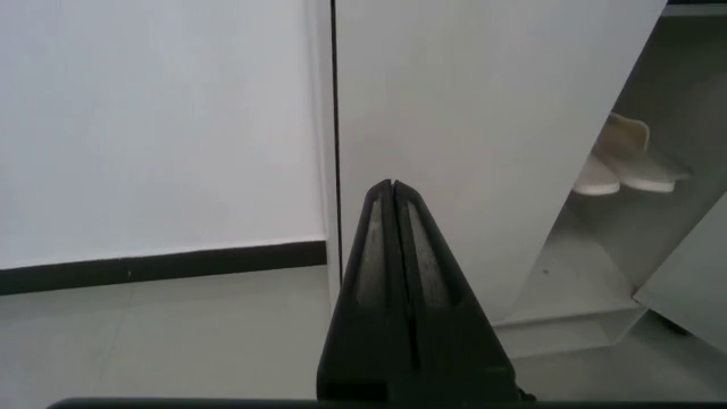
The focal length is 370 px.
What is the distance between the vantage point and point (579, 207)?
81.3 centimetres

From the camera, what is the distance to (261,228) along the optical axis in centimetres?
81.5

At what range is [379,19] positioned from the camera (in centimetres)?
26.4

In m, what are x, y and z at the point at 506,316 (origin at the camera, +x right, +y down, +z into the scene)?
(0.234, 0.175, 0.604)

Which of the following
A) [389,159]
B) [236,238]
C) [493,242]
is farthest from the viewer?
[236,238]

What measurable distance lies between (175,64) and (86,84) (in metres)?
0.142

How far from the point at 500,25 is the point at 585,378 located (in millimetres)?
739

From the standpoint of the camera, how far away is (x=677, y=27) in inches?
22.70

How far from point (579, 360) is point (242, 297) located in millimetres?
728

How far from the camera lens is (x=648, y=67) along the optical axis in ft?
2.068

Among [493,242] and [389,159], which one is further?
[493,242]

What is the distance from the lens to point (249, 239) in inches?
32.60

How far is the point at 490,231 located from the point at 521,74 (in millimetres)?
193

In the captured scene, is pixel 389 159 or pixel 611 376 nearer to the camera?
pixel 389 159

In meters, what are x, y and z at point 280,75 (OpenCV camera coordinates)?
(-0.134, -0.218, 0.604)

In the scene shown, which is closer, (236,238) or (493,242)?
(493,242)

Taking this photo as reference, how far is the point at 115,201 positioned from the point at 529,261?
74.6cm

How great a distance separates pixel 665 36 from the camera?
59.6cm

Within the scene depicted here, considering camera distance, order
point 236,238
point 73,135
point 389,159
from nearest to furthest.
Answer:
point 389,159
point 73,135
point 236,238

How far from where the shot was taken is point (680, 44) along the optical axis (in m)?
0.572

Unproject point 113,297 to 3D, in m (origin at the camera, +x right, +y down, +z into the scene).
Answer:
(-0.557, 0.196, 0.825)

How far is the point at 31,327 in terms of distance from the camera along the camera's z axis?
775 millimetres

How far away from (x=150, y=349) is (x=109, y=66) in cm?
53.7
